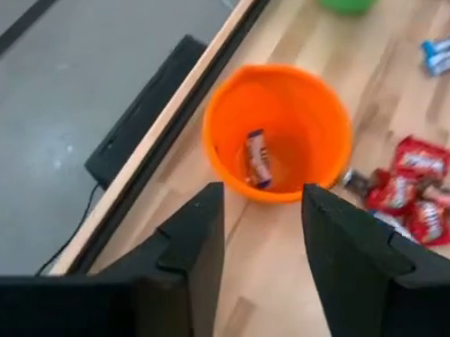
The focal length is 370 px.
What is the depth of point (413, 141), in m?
0.561
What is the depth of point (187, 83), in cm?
58.1
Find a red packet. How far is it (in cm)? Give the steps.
Location: (423, 157)
Opposite edges: (396, 151), (449, 166)
Size in the image = √((449 − 396)² + (166 − 151)²) = 55 px
Physical size ≈ 8.0 cm
Distance = focal length × physical size / size in the image = 370 × 8.0 / 55 = 53.8 cm
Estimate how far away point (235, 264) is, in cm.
49.0
